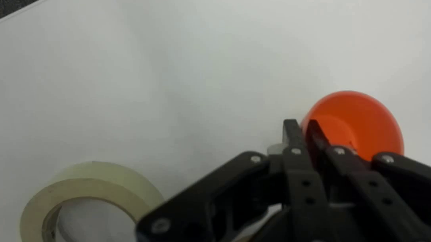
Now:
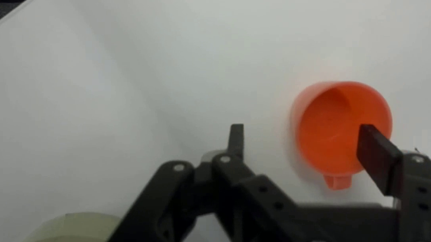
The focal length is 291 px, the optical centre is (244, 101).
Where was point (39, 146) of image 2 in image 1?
[78, 100]
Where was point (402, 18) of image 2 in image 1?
[406, 47]
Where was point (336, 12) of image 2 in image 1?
[352, 32]
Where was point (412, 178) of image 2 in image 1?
on the gripper
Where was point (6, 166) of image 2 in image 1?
[47, 112]
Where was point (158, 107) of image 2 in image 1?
[186, 85]
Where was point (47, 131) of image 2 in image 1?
[88, 88]
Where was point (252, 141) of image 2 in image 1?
[259, 127]
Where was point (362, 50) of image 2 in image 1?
[367, 67]
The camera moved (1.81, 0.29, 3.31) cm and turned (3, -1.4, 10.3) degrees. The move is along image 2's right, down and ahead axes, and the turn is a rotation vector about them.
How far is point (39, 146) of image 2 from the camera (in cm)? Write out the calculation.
Same point in image 1: (78, 100)
Lens distortion: small
With the camera's turn undone = (78, 100) rotated by (-3, 1.4, -10.3) degrees = (90, 144)
Disparity in x = 90 - 39 = 51 px
Pixels from centre = 90 - 244 = -154 px
Depth = (focal length × move right - pixels from centre × move ahead) / disparity = (291 × 1.81 - (-154) × 3.31) / 51 = (526.71 - (-509.74)) / 51 = 1036.45 / 51 = 20.3 cm
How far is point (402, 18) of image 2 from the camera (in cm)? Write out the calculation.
Same point in image 1: (406, 47)
Lens distortion: small
With the camera's turn undone = (406, 47) rotated by (-3, 1.4, -10.3) degrees = (403, 33)
Disparity in y = 33 - 18 = 15 px
Pixels from centre = 33 - 101 = -68 px
Depth = (focal length × move down - pixels from centre × move ahead) / disparity = (291 × 0.29 - (-68) × 3.31) / 15 = (84.39 - (-225.08)) / 15 = 309.47 / 15 = 20.6 cm
